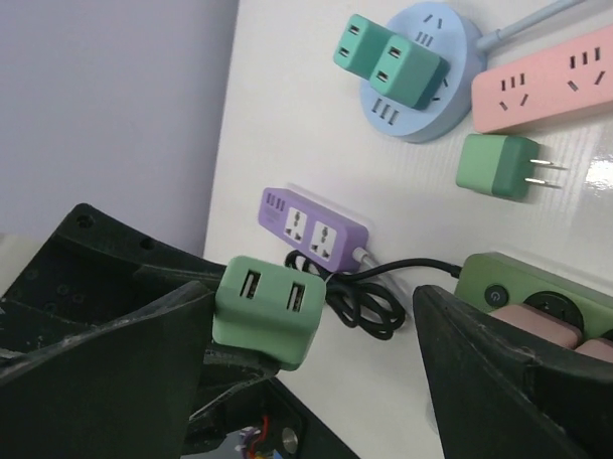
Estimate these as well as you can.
(1) If this photo were cropped to just its left half, would most of the pink power strip survive the crop?
Solution: No
(2) Facing the camera, which way do I nudge the pink power strip so it gets nearer the dark green plug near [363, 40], my right or left?
Solution: Right
